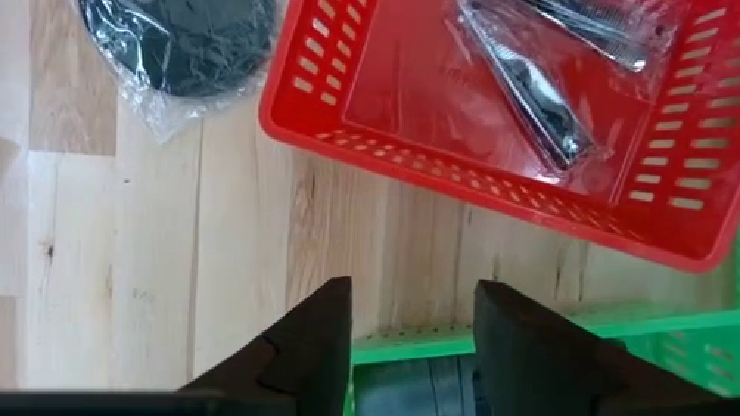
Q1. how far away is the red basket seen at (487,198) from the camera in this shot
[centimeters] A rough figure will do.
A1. 15 centimeters

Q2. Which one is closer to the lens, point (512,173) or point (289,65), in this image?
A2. Point (289,65)

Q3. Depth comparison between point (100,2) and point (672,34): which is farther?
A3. Point (100,2)

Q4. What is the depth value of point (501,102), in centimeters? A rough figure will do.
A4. 20 centimeters

